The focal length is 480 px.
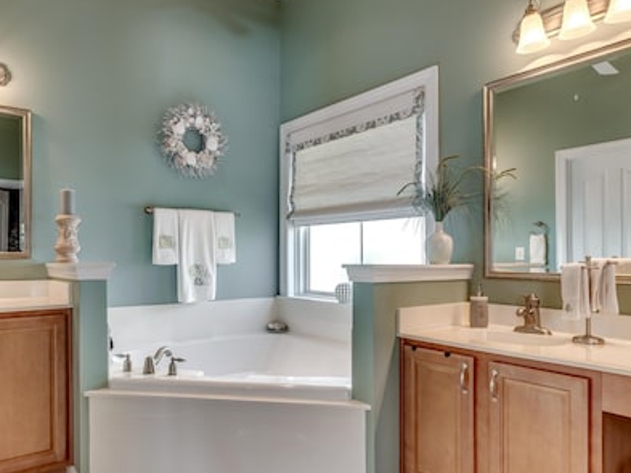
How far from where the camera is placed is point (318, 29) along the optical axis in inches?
139

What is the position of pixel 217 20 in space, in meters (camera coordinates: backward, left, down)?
(-3.55, 0.74, -1.61)

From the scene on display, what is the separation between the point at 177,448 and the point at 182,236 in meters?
1.48

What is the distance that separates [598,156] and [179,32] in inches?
107

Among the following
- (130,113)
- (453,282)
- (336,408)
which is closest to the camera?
(336,408)

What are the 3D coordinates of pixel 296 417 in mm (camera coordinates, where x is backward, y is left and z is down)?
(-2096, 91, 813)

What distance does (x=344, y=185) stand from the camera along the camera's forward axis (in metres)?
3.32

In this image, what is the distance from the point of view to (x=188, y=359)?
3140 mm

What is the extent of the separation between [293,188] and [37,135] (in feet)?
5.85

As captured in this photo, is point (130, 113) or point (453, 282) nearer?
point (453, 282)

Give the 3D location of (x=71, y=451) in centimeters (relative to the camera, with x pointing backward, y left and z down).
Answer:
(-229, 124, 109)

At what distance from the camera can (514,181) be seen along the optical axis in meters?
2.42

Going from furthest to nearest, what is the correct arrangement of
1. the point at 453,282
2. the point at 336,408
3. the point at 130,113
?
the point at 130,113
the point at 453,282
the point at 336,408

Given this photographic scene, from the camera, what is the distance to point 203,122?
3400 millimetres

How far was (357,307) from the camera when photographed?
216 centimetres

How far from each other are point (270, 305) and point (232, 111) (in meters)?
1.52

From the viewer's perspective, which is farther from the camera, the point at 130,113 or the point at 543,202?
the point at 130,113

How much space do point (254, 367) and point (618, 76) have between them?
2.70 m

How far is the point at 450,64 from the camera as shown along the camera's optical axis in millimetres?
2702

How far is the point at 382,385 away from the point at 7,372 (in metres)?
1.76

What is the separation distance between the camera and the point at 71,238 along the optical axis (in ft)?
7.86

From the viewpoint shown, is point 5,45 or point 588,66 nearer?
point 588,66

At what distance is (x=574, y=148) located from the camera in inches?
88.0
